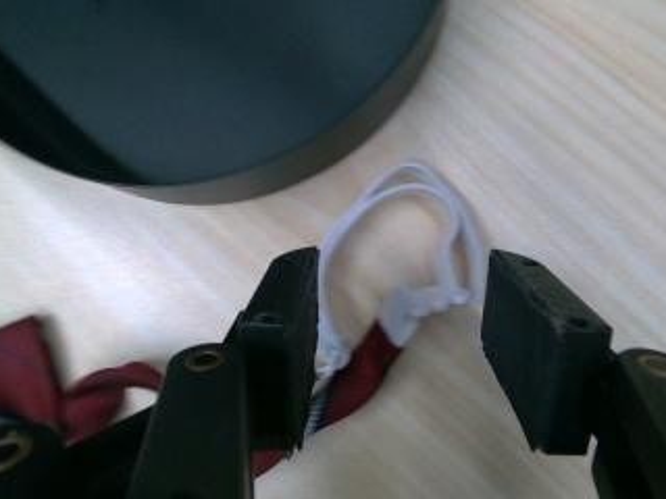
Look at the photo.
How far off is the spot at (144, 221) from whoever took this picture?
Options: 68mm | 296mm | 32mm | 142mm
Answer: 142mm
How far away does the spot at (142, 163) sit from the point where this was shot?
Options: 75mm | 142mm
Answer: 142mm
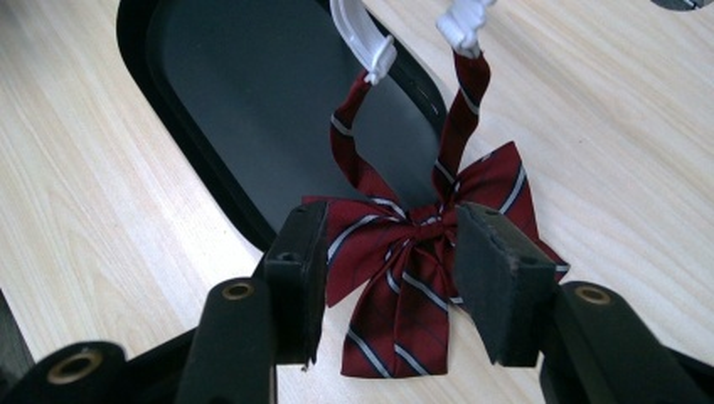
How far off is the spot at (170, 324) from whoever took this picture?
Options: 253mm | 73mm | 136mm | 470mm
Answer: 253mm
How far away does the spot at (632, 105) sit from the point where this was shot?
Options: 370mm | 144mm | 231mm | 593mm
Answer: 231mm
